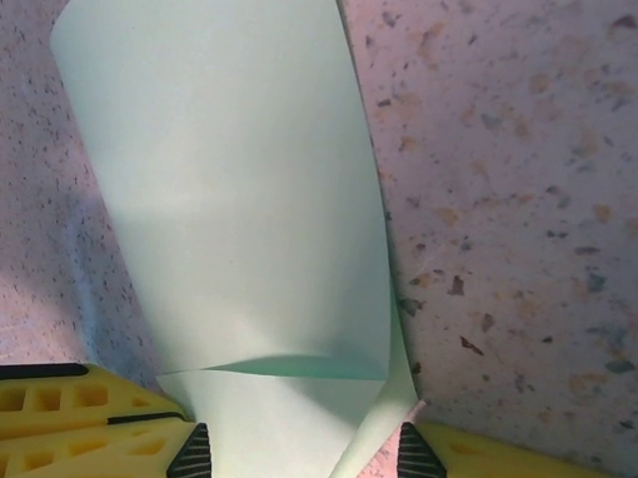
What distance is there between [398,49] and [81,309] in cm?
16.6

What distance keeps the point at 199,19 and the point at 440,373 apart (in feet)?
0.286

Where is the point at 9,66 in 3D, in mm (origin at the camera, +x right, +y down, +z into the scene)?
(-119, -66, 184)

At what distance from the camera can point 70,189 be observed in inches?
6.75

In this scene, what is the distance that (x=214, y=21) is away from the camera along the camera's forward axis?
0.103m

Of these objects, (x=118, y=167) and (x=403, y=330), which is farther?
(x=118, y=167)

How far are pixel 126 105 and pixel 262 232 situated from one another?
6.0 centimetres

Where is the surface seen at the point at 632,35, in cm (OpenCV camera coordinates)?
(3.6, -2.3, 5.8)

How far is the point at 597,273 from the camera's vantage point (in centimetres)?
6.6

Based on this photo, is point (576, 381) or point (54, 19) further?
point (54, 19)

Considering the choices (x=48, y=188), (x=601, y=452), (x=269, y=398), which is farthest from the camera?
(x=48, y=188)

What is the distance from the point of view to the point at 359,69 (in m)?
0.083

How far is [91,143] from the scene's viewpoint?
0.501ft

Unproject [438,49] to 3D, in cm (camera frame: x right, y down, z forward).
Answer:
(1.7, -2.7, 7.3)

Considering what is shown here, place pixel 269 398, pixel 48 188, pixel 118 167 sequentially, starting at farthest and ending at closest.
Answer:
pixel 48 188 → pixel 118 167 → pixel 269 398

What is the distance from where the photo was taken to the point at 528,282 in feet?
0.235

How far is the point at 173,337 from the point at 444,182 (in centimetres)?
10.0

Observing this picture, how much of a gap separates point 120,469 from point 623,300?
73 mm

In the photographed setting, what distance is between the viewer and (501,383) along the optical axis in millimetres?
78

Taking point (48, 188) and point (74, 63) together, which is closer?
point (74, 63)

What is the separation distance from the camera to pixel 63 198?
17.8 cm

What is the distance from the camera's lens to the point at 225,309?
0.122 metres
